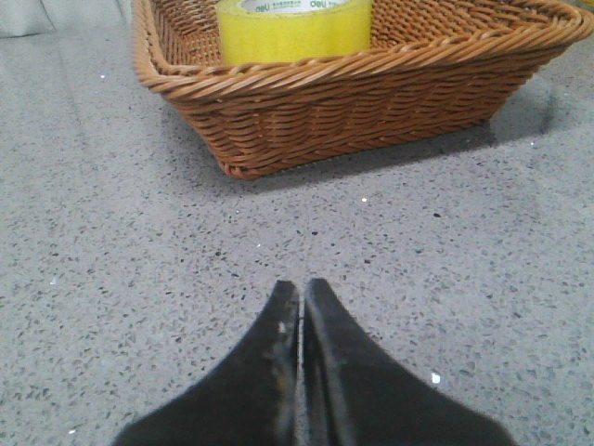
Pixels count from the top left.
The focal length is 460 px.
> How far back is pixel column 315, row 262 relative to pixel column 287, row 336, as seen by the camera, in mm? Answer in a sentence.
The extra depth of pixel column 315, row 262 over pixel column 287, row 336 is 114 millimetres.
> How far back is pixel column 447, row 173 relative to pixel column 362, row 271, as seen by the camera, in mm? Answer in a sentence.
The extra depth of pixel column 447, row 173 over pixel column 362, row 271 is 57 millimetres.
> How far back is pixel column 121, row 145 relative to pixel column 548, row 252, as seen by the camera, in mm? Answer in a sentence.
The extra depth of pixel column 121, row 145 over pixel column 548, row 252 is 100 millimetres.
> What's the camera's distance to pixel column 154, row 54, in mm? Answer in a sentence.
Pixel column 154, row 54 appears at a camera distance of 216 millimetres.
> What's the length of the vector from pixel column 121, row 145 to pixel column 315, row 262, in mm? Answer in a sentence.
distance from pixel column 121, row 145 to pixel column 315, row 262 is roughly 167 millimetres
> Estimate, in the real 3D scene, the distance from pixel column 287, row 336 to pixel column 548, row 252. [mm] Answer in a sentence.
The vector from pixel column 287, row 336 to pixel column 548, row 252 has a length of 154 millimetres.
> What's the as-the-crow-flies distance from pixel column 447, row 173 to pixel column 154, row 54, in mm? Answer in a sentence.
Going straight from pixel column 447, row 173 to pixel column 154, row 54 covers 161 millimetres.
